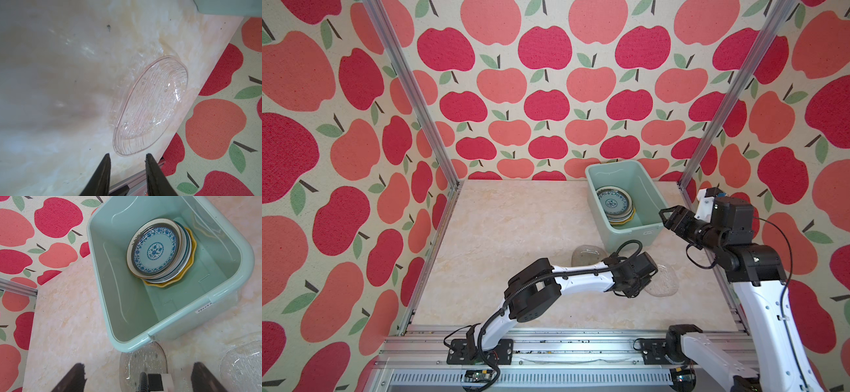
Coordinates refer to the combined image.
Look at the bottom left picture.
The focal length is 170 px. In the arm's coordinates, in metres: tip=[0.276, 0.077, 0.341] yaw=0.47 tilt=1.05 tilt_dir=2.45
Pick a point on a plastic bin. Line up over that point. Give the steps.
Plastic bin: at (229, 292)
Spot straight below the gripper: (226, 364)
Error right in the image ≈ 0.047 m
Error up in the image ≈ 0.079 m
Image right, in the arm's axes = (cos(yaw), sin(yaw)) = (cos(0.47), sin(0.47)) = (0.892, 0.453)
Image up, in the arm's axes = (-sin(yaw), cos(yaw)) = (-0.453, 0.892)
Move = error right · image right + error up · image up = 0.047 · (0.892, 0.453) + 0.079 · (-0.453, 0.892) = (0.006, 0.092) m
Target = tip + move = (0.276, 0.077) + (0.006, 0.092) = (0.282, 0.169) m
Distance to move = √(0.006² + 0.092²) = 0.092 m
Lined up before moving (within 0.02 m)? 0.092 ≥ 0.02, so no
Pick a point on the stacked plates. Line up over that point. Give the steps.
Stacked plates: at (154, 252)
Spot straight below the gripper: (226, 364)
Error right in the image ≈ -0.122 m
Error up in the image ≈ 0.277 m
Image right, in the arm's axes = (cos(yaw), sin(yaw)) = (cos(0.47), sin(0.47)) = (0.892, 0.453)
Image up, in the arm's axes = (-sin(yaw), cos(yaw)) = (-0.453, 0.892)
Move = error right · image right + error up · image up = -0.122 · (0.892, 0.453) + 0.277 · (-0.453, 0.892) = (-0.234, 0.192) m
Target = tip + move = (0.276, 0.077) + (-0.234, 0.192) = (0.042, 0.269) m
Distance to move = √((-0.234)² + 0.192²) = 0.303 m
Lined up before moving (within 0.02 m)? 0.303 ≥ 0.02, so no
